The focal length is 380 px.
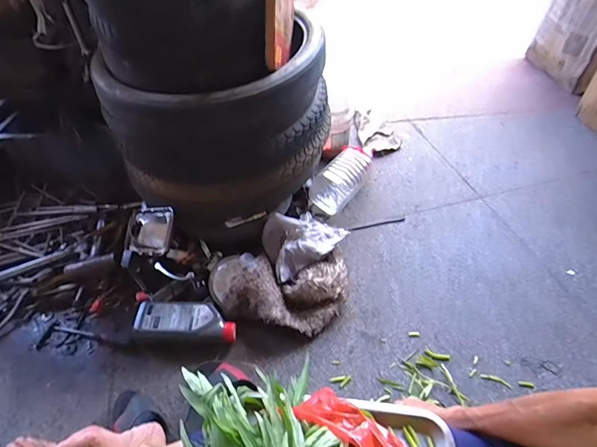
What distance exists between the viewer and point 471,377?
84.8 centimetres

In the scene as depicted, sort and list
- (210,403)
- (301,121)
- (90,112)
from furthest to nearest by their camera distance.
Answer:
1. (90,112)
2. (301,121)
3. (210,403)

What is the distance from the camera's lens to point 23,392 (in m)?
0.82

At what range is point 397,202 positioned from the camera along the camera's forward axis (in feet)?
4.04

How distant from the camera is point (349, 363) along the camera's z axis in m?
0.87

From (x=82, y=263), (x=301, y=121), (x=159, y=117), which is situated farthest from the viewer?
(x=82, y=263)

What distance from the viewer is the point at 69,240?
1053 millimetres

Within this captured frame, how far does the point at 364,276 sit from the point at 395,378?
0.27m

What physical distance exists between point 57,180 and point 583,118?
6.011ft

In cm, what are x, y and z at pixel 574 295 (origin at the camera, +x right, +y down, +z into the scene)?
(66.8, 17.5, 98.3)

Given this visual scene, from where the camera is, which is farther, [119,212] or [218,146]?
[119,212]

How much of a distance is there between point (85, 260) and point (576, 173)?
1.48 m

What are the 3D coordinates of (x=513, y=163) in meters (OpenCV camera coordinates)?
(0.691, -0.194, 1.294)

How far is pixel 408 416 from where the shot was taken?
0.50 meters

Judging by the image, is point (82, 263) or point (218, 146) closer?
point (218, 146)

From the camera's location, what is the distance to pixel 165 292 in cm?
94.6

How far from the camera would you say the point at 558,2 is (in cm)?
139.7

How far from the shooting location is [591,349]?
883 millimetres

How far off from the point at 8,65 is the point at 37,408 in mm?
858

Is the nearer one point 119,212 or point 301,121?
point 301,121

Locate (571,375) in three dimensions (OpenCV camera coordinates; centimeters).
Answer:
(57.2, 32.0, 85.0)

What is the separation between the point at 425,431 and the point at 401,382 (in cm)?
35.9

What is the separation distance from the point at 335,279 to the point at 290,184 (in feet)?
0.87
